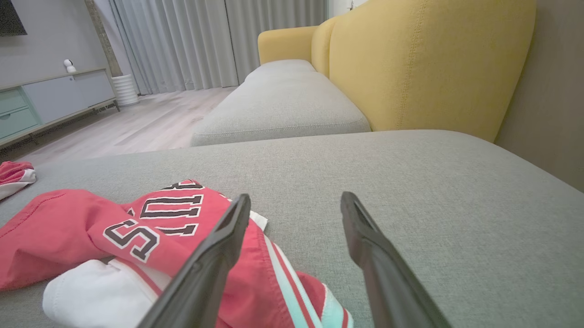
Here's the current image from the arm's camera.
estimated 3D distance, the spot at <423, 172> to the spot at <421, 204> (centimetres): 7.6
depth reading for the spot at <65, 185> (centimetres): 35.2
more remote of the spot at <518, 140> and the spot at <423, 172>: spot at <518, 140>
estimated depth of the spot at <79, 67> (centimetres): 248.8
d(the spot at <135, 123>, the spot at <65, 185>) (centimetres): 220.4
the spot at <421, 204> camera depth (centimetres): 25.1
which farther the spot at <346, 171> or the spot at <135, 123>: spot at <135, 123>
